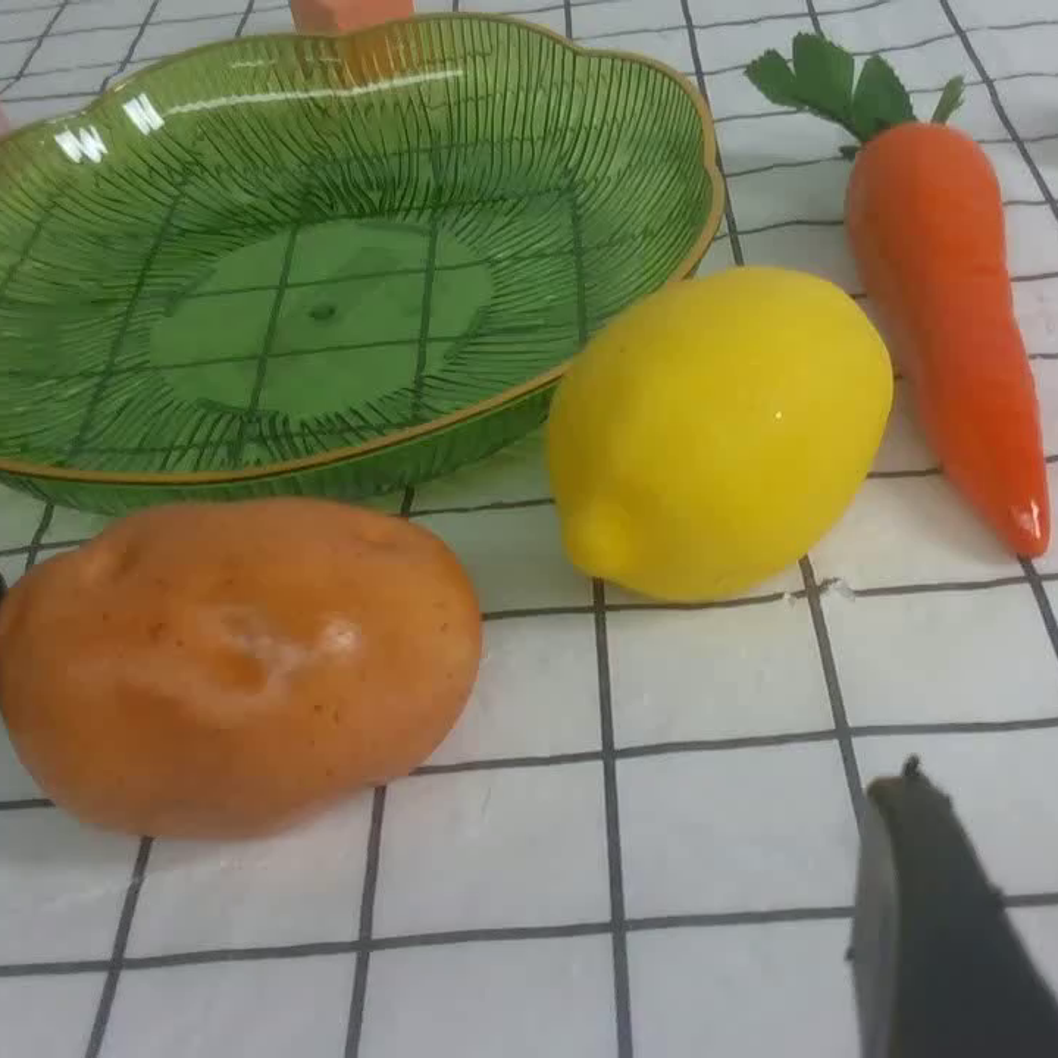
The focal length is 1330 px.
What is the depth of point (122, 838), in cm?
27.6
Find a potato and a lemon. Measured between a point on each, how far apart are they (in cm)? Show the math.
Potato: pixel (238, 651), depth: about 23.7 cm
Lemon: pixel (728, 391), depth: about 26.6 cm
Gap in the image plane: about 10.4 cm
Depth gap = 26.6 - 23.7 = 2.9 cm
Distance = sqrt(gap in the image plane^2 + depth gap^2) = sqrt(10.4^2 + 2.9^2) = 10.8 cm
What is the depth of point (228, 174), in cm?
46.7
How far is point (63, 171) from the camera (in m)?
0.438
